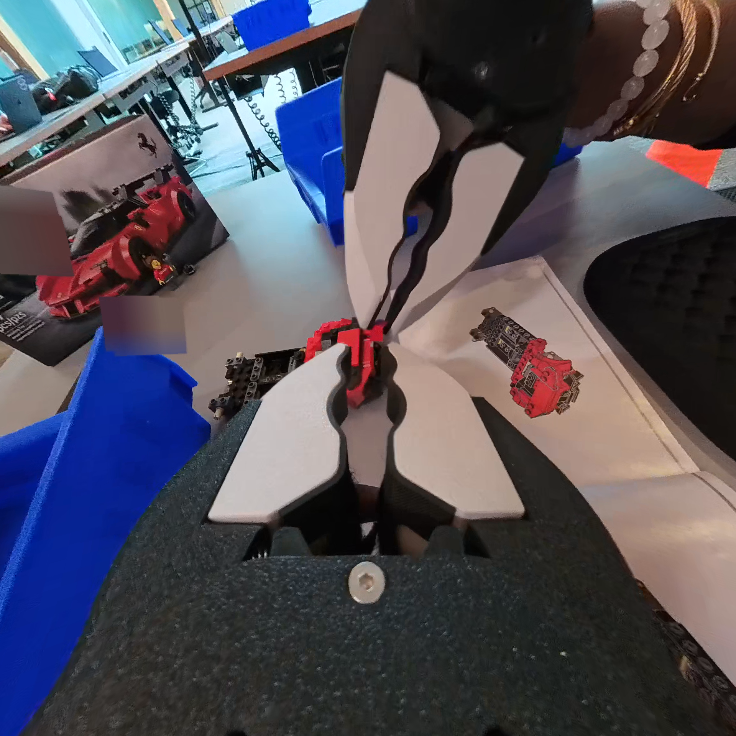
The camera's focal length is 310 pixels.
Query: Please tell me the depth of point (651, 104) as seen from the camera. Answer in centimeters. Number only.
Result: 19.0
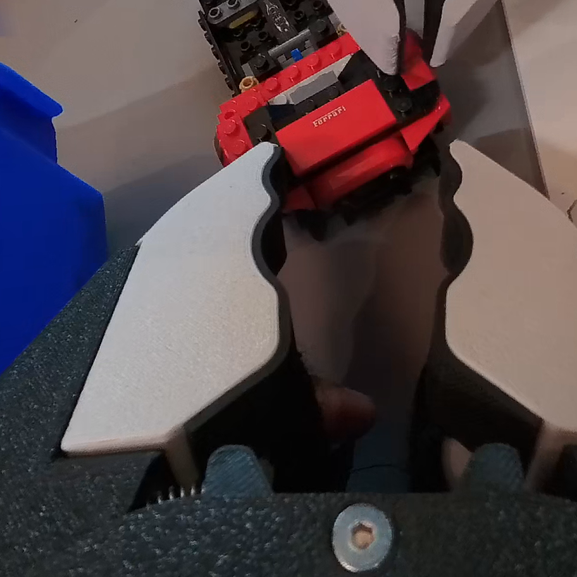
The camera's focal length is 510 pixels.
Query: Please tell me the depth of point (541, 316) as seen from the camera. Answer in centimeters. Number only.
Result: 7.5
